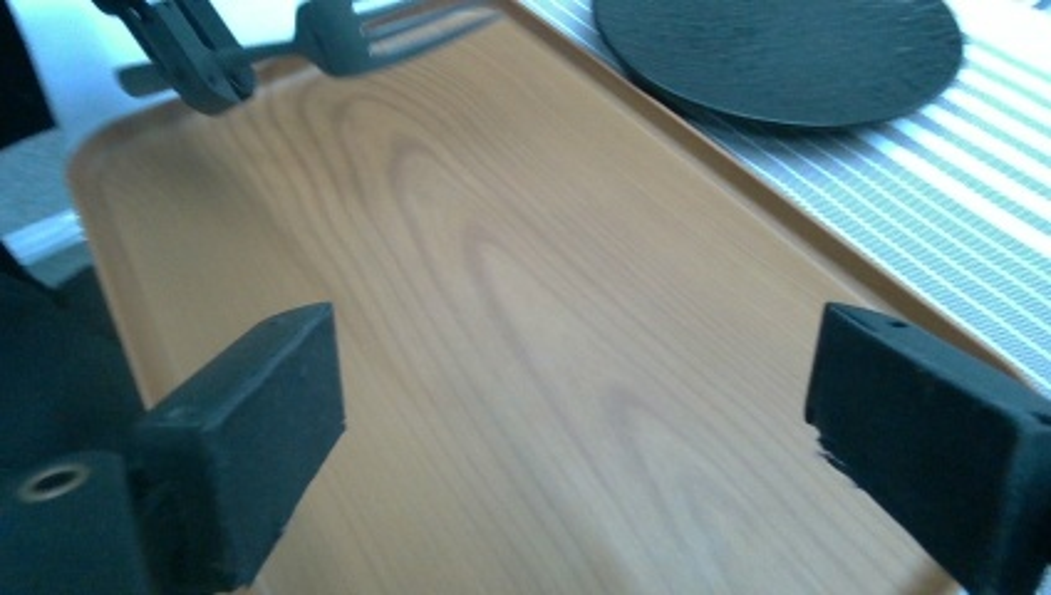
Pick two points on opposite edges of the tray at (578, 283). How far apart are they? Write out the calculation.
Actual size ≈ 33.2 cm
Edge pixels: (110, 298), (913, 298)
Size in pixels = 913 - 110 = 803 px
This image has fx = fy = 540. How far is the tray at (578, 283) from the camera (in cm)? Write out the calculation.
Distance from the camera = focal length · actual size / size in pixels = 540 · 33.2 / 803 = 22.3 cm
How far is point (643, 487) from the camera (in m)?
0.186
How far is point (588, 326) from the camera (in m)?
0.221
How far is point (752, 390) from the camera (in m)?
0.205
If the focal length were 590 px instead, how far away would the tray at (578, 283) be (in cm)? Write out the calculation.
Distance from the camera = focal length · actual size / size in pixels = 590 · 33.2 / 803 = 24.4 cm
